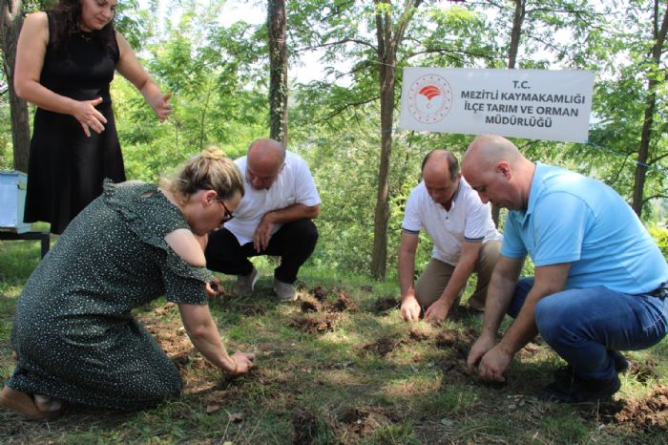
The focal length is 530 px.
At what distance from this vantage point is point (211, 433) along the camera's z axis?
2281mm

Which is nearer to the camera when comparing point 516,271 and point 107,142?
point 516,271

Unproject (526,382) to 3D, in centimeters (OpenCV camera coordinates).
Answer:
(104, 87, 284)

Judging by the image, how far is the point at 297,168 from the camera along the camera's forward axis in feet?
14.1

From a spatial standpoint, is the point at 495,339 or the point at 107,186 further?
the point at 495,339

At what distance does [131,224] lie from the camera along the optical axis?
7.18 feet

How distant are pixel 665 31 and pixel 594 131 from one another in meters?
1.99

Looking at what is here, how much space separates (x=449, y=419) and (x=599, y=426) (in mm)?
661

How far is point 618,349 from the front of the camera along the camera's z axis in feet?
8.16

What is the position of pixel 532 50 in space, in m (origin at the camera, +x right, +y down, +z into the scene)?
(3.61, -3.13, 9.54)

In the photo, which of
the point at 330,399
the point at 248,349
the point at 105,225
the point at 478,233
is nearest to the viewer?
the point at 105,225

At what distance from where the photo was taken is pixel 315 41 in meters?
9.57

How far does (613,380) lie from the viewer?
2.54 meters

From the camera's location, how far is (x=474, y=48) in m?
9.27

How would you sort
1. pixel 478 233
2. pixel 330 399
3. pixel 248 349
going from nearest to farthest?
pixel 330 399
pixel 248 349
pixel 478 233

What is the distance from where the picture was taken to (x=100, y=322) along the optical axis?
2.25m

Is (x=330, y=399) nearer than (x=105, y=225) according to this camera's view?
No

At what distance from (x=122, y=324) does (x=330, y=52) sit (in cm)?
824

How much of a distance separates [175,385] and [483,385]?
1569mm

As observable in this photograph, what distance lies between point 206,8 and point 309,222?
3152 centimetres

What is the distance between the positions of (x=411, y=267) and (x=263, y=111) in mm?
7783

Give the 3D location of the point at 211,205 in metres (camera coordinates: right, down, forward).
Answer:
(-0.55, -0.07, 2.34)

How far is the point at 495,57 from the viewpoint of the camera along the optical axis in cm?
931
